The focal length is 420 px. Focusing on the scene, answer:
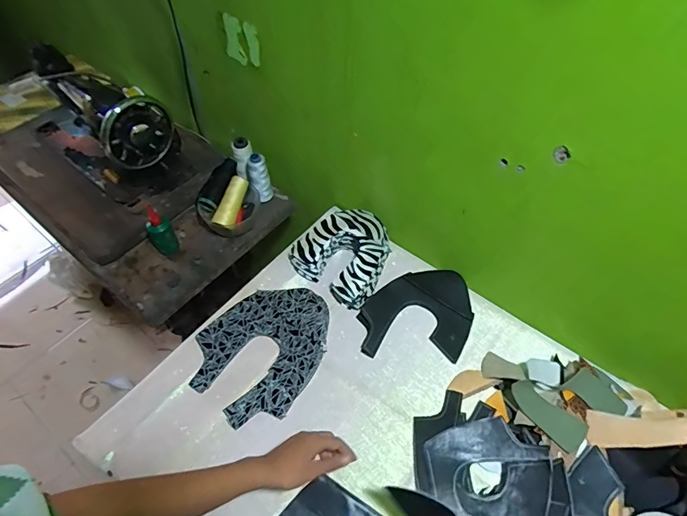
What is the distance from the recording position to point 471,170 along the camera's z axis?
24.45 inches

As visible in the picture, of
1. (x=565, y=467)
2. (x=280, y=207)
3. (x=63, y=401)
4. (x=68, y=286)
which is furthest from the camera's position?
(x=68, y=286)

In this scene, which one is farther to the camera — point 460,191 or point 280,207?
point 280,207

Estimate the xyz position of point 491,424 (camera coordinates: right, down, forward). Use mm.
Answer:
(220, 247, 623)

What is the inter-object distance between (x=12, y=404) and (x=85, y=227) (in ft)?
2.965

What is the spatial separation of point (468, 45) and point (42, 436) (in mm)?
1566

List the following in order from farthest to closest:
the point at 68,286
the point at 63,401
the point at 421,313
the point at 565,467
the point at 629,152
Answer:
the point at 68,286, the point at 63,401, the point at 421,313, the point at 565,467, the point at 629,152

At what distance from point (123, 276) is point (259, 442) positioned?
416mm

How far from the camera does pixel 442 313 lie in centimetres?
76.3

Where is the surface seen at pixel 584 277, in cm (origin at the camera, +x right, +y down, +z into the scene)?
(33.9, 2.8, 59.1)

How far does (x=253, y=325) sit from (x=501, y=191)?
45.0cm

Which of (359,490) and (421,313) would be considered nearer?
(359,490)

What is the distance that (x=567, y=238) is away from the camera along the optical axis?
57.2 centimetres

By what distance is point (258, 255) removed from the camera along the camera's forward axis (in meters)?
1.164

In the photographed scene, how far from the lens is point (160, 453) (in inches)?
24.41

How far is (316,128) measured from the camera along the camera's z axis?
2.672 ft

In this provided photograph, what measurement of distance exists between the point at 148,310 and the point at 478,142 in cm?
62.9

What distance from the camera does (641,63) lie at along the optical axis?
0.394 metres

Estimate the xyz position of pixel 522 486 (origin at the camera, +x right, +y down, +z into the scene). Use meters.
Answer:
(0.246, 0.314, 0.577)

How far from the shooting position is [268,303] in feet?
2.393

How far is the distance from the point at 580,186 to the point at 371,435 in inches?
17.98

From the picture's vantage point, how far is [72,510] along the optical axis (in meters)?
0.354
